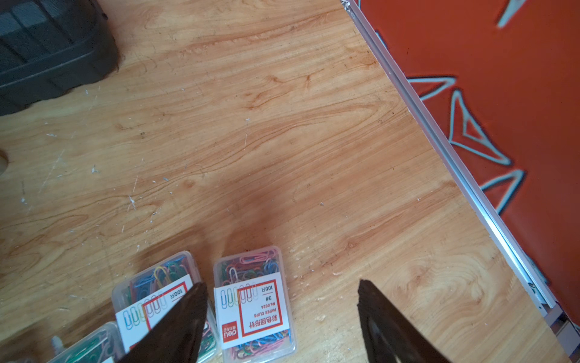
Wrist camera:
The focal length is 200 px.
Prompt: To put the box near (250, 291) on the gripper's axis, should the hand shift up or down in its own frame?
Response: Down

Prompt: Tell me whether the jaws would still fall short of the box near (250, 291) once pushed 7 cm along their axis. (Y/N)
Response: N

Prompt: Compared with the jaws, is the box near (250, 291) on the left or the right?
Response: Left

